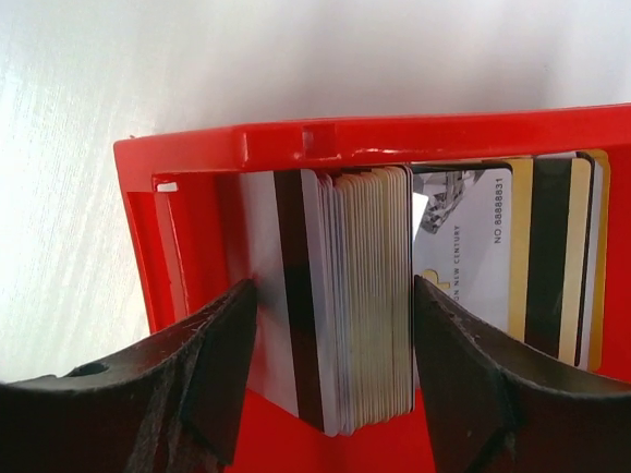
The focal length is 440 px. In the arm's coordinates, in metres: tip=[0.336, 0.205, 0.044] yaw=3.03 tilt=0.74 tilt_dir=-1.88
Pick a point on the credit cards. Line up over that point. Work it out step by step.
Credit cards: at (362, 292)
Going straight down, the gripper lands at: (335, 282)
Offset right in the image ≈ 0.006 m
Offset up in the image ≈ 0.001 m
Image right, in the arm's axes = (cos(yaw), sin(yaw)) = (cos(3.03), sin(3.03)) = (-0.994, 0.111)
Image up, in the arm's axes = (-sin(yaw), cos(yaw)) = (-0.111, -0.994)
Move = offset right × image right + offset up × image up = 0.006 × (-0.994, 0.111) + 0.001 × (-0.111, -0.994) = (-0.006, 0.000) m
Target = tip + move = (0.336, 0.205) + (-0.006, 0.000) = (0.330, 0.205) m
Length of the move = √((-0.006)² + 0.000²) = 0.006 m
Lined up already (within 0.02 m)? 0.006 < 0.02, so yes
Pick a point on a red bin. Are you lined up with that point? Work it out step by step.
Red bin: at (433, 137)
Going straight down, the gripper lands at: (335, 282)
Offset right in the image ≈ 0.017 m
Offset up in the image ≈ 0.046 m
Image right, in the arm's axes = (cos(yaw), sin(yaw)) = (cos(3.03), sin(3.03)) = (-0.994, 0.111)
Image up, in the arm's axes = (-sin(yaw), cos(yaw)) = (-0.111, -0.994)
Move = offset right × image right + offset up × image up = 0.017 × (-0.994, 0.111) + 0.046 × (-0.111, -0.994) = (-0.022, -0.044) m
Target = tip + move = (0.336, 0.205) + (-0.022, -0.044) = (0.314, 0.161) m
Length of the move = √((-0.022)² + (-0.044)²) = 0.049 m
Lined up (within 0.02 m)? 0.049 ≥ 0.02, so no
